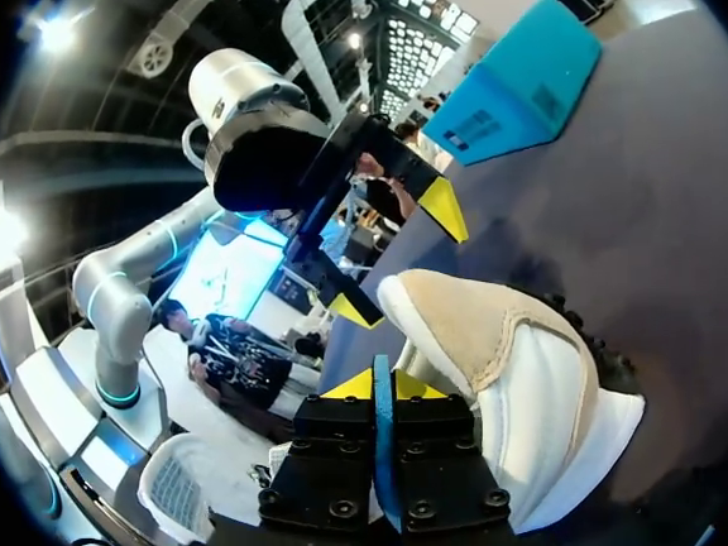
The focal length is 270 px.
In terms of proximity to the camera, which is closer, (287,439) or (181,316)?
(181,316)

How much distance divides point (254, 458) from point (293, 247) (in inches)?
123.28

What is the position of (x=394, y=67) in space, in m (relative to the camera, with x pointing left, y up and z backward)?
(-0.746, 5.871, -5.903)

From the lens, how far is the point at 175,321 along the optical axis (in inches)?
53.51

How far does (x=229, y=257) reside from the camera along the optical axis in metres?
1.818

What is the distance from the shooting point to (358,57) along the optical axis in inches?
233.83

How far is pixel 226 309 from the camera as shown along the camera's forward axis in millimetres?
1808

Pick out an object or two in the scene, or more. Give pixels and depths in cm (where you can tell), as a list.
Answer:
- insole (379, 436)
- heel collar (470, 324): 7.0 cm

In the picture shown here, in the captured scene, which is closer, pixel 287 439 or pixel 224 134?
pixel 224 134

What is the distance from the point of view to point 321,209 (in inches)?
7.77

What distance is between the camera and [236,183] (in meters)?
0.147

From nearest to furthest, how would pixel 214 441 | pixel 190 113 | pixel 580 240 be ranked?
1. pixel 580 240
2. pixel 214 441
3. pixel 190 113

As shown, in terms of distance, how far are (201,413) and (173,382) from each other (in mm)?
515

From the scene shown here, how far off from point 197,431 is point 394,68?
882.7 centimetres

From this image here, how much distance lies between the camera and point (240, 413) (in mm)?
2570

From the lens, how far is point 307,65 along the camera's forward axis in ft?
16.918

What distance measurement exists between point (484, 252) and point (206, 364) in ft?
5.800

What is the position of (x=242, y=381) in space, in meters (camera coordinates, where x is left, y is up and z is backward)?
(0.767, -0.663, -1.432)
